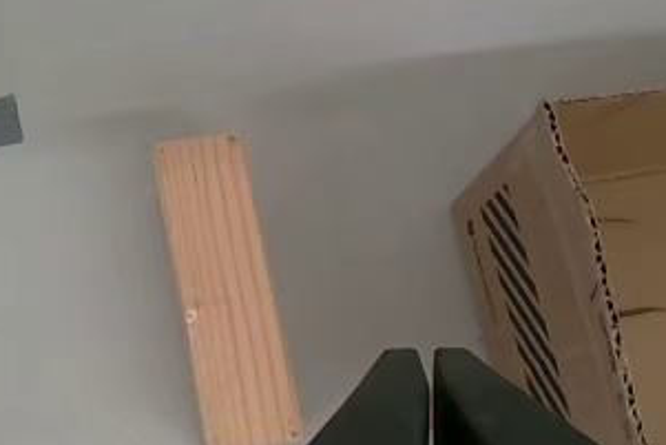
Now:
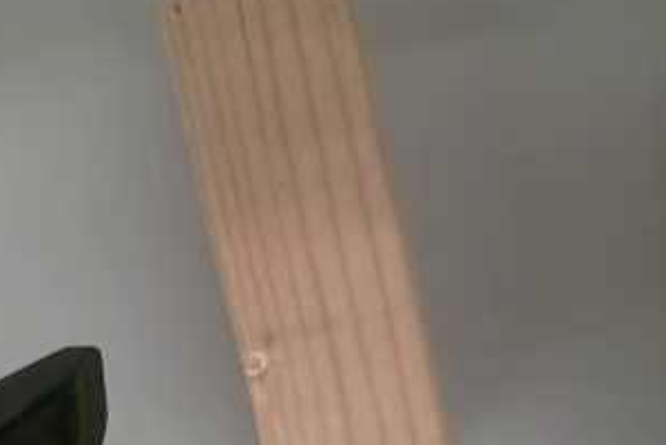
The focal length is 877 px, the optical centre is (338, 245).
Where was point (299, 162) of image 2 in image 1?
[216, 222]
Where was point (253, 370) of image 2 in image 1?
[189, 319]
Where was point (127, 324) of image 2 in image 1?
[122, 336]
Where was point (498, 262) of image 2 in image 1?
[338, 309]
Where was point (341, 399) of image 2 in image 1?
[233, 336]
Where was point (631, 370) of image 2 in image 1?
hidden
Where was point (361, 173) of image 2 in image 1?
[246, 228]
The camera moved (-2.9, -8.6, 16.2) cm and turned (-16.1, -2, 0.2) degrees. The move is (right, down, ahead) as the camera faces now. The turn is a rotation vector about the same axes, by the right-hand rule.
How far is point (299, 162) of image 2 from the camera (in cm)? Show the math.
In image 1: (216, 222)
Lens distortion: small
With the camera's turn undone = (216, 222) rotated by (16.1, 2, -0.2) degrees = (242, -32)
Parallax in y = -32 - 162 = -194 px
Pixels from centre = -32 - 245 = -277 px
Depth = (focal length · move down - pixels from centre · move ahead) / parallax = (877 · (-8.6) - (-277) · 16.2) / (-194) = (-7542.2 - (-4487.4)) / (-194) = -3054.8 / (-194) = 15.7 cm
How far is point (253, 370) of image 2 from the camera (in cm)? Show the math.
In image 1: (189, 319)
Lens distortion: small
With the camera's turn undone = (189, 319) rotated by (16.1, 2, -0.2) degrees = (218, 71)
Parallax in y = 71 - 370 = -299 px
Pixels from centre = 71 - 245 = -174 px
Depth = (focal length · move down - pixels from centre · move ahead) / parallax = (877 · (-8.6) - (-174) · 16.2) / (-299) = (-7542.2 - (-2818.8)) / (-299) = -4723.4 / (-299) = 15.8 cm
